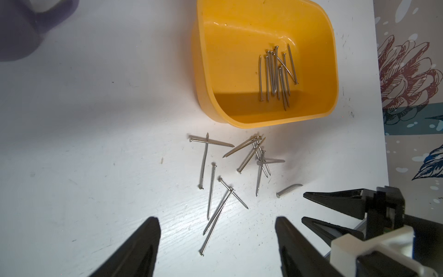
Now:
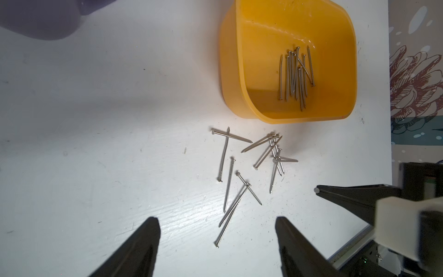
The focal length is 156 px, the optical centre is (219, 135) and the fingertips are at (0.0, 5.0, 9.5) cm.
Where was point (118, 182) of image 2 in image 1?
[92, 199]
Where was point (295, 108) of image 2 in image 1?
[277, 108]
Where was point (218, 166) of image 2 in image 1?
[198, 173]
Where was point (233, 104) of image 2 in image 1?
[207, 110]
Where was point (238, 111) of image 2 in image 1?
[214, 116]
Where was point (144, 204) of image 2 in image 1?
[120, 219]
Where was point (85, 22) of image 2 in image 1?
[45, 40]
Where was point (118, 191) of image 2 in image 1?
[91, 207]
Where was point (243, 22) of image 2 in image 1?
[213, 26]
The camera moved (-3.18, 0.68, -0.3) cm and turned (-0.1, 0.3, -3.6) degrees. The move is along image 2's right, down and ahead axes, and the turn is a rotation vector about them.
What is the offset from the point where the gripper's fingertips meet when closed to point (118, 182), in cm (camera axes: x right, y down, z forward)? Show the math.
Match in image 1: (92, 199)
Lens distortion: small
Without the rotation = (92, 199) rotated by (0.1, -0.3, 3.6) degrees = (87, 191)
Disparity in x = 87 − 118 = -31 px
Pixels from centre = 87 − 219 = -132 px
Depth = (focal length × move right − pixels from centre × move ahead) ÷ disparity = (156 × (-3.18) − (-132) × (-0.3)) ÷ (-31) = (-496.08 − 39.6) ÷ (-31) = -535.68 ÷ (-31) = 17.3 cm
Right of the camera ≈ -11.1 cm
Down from the camera ≈ 4.9 cm
From the fingertips = (right, down, depth) − fingertips = (-11.1, 4.9, 17.3) − (0.0, 5.0, 9.5) = (-11.1, -0.1, 7.8) cm
Between the fingers? no
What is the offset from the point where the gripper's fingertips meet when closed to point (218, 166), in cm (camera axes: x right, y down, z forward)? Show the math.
Match in image 1: (198, 173)
Lens distortion: small
Without the rotation = (198, 173) rotated by (0.1, -0.3, 3.6) degrees = (195, 171)
Disparity in x = 195 − 218 = -23 px
Pixels from centre = 195 − 219 = -24 px
Depth = (focal length × move right − pixels from centre × move ahead) ÷ disparity = (156 × (-3.18) − (-24) × (-0.3)) ÷ (-23) = (-496.08 − 7.2) ÷ (-23) = -503.28 ÷ (-23) = 21.9 cm
Right of the camera ≈ -0.1 cm
Down from the camera ≈ 4.1 cm
From the fingertips = (right, down, depth) − fingertips = (-0.1, 4.1, 21.9) − (0.0, 5.0, 9.5) = (-0.1, -0.9, 12.4) cm
Between the fingers? no
